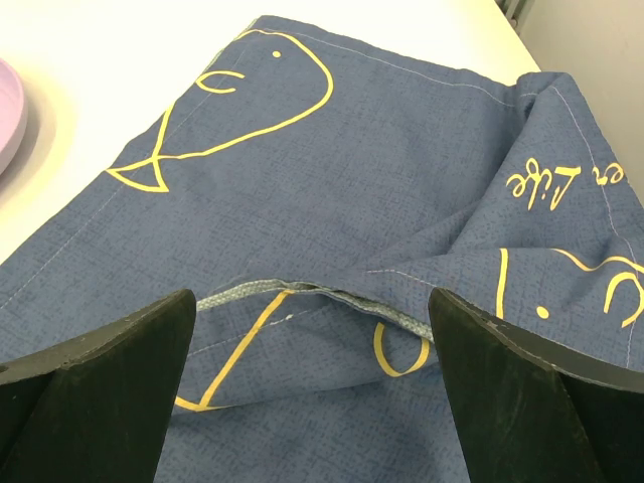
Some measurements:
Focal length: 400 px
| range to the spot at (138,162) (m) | 0.283 |
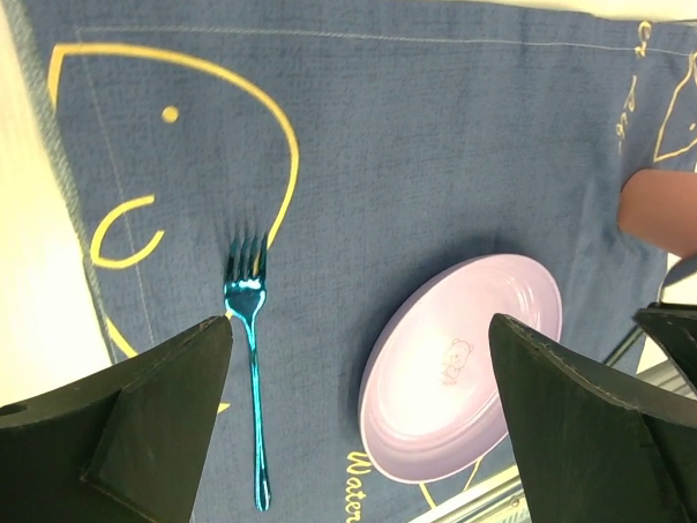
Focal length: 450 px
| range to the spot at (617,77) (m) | 0.332 |
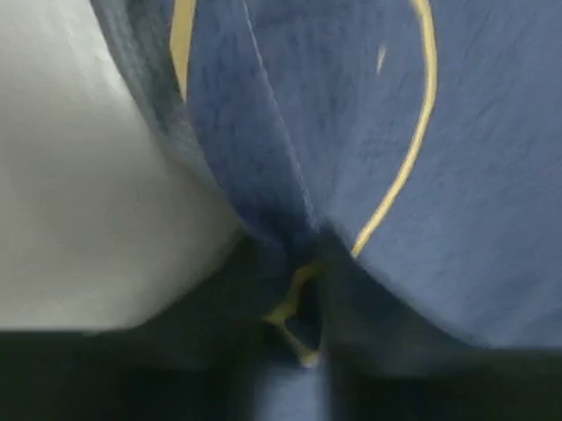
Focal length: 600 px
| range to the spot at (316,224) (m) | 0.137 |
